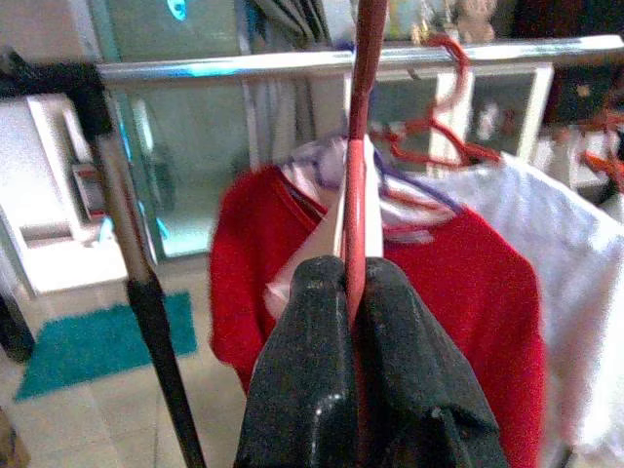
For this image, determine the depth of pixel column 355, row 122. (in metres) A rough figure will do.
0.09 m
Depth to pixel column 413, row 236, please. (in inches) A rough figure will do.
15 in
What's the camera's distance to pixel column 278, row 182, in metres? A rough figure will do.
0.40 m
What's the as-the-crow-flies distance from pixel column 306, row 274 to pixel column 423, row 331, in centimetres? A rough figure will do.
3 cm
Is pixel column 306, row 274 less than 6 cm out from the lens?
No
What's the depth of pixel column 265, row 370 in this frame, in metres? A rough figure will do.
0.06 m
